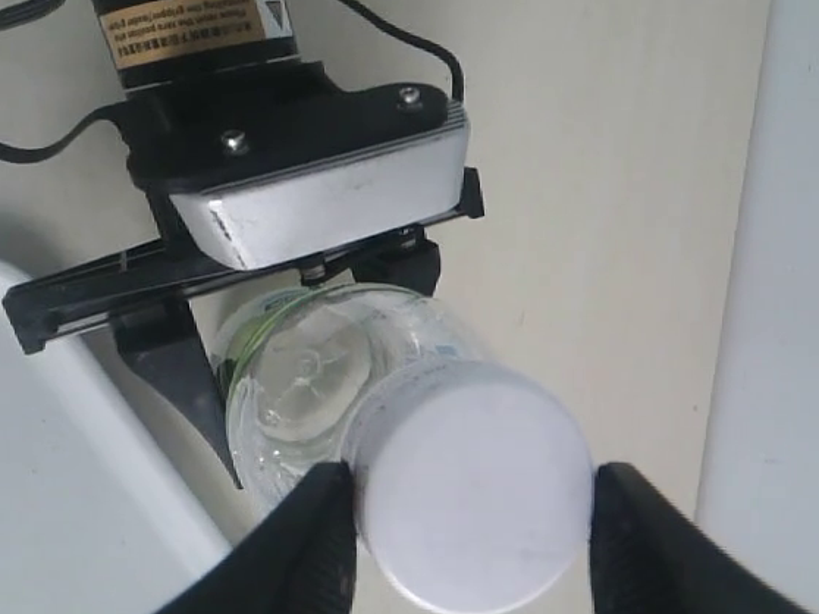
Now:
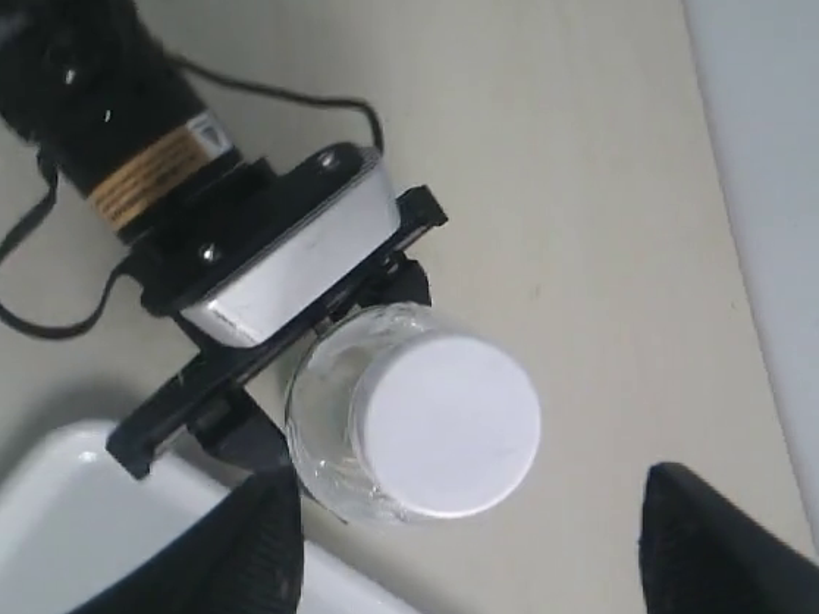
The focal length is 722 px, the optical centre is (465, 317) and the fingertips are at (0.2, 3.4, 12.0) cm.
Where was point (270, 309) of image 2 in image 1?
[278, 237]
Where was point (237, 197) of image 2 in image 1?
[281, 92]
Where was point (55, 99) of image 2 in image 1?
out of view
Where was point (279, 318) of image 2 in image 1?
[282, 251]
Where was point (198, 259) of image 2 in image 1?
[220, 144]
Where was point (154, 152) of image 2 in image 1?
[204, 0]
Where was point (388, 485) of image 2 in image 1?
[384, 559]
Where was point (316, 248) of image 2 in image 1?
[359, 192]
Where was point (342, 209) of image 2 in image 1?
[408, 160]
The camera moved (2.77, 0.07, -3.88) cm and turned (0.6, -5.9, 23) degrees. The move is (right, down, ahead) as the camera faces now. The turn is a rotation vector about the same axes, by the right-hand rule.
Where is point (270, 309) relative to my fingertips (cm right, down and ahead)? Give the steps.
Same point in image 1: (278, 237)
Lens distortion: small
With the camera's turn undone = (278, 237) rotated by (-0.6, 5.9, -23) degrees = (339, 309)
Disparity in x = 339 − 270 = 69 px
Pixels from centre = 339 − 465 = -126 px
Depth = (focal length × move right − pixels from centre × move ahead) ÷ disparity = (722 × 2.77 − (-126) × (-3.88)) ÷ 69 = (1999.94 − 488.88) ÷ 69 = 1511.06 ÷ 69 = 21.9 cm
Right of the camera = (x − centre x) × depth ÷ focal length = (270 − 465) × 21.9 ÷ 722 = -5.9 cm
Down from the camera = (y − centre y) × depth ÷ focal length = (309 − 317) × 21.9 ÷ 722 = -0.2 cm
Offset = (right, down, depth) − fingertips = (-5.9, -0.2, 21.9) − (0.2, 3.4, 12.0) = (-6.1, -3.6, 9.9) cm
Is that point where the fingertips would close? no
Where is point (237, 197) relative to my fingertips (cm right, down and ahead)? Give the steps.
Same point in image 1: (281, 92)
Lens distortion: small
With the camera's turn undone = (281, 92) rotated by (-0.6, 5.9, -23) degrees = (288, 178)
Disparity in x = 288 − 237 = 51 px
Pixels from centre = 288 − 465 = -177 px
Depth = (focal length × move right − pixels from centre × move ahead) ÷ disparity = (722 × 2.77 − (-177) × (-3.88)) ÷ 51 = (1999.94 − 686.76) ÷ 51 = 1313.18 ÷ 51 = 25.7 cm
Right of the camera = (x − centre x) × depth ÷ focal length = (237 − 465) × 25.7 ÷ 722 = -8.1 cm
Down from the camera = (y − centre y) × depth ÷ focal length = (197 − 317) × 25.7 ÷ 722 = -4.3 cm
Offset = (right, down, depth) − fingertips = (-8.1, -4.3, 25.7) − (0.2, 3.4, 12.0) = (-8.3, -7.7, 13.7) cm
Is that point where the fingertips would close? no
